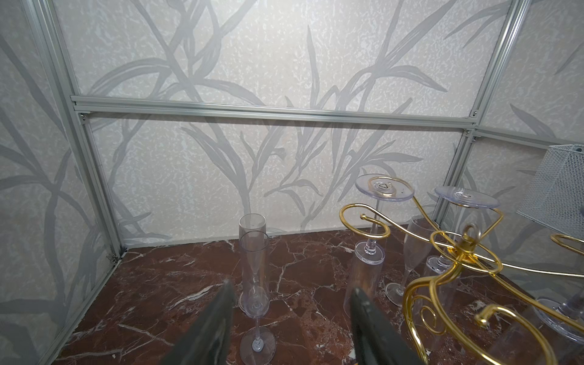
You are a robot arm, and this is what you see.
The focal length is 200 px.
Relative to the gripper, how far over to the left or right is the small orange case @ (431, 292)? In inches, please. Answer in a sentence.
No small orange case in view, so I can't say.
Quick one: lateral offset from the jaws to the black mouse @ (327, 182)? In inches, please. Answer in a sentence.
I can't find the black mouse in this picture.
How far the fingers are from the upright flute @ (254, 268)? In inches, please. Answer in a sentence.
The gap from the gripper tips to the upright flute @ (254, 268) is around 9.7 inches.
